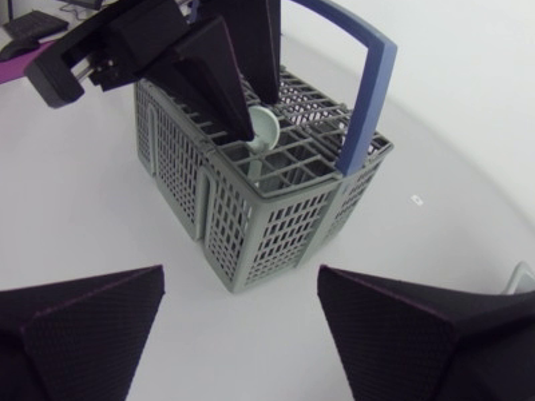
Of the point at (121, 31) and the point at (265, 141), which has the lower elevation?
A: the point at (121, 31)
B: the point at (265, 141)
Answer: B
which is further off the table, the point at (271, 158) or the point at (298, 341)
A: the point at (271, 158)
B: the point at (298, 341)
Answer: A
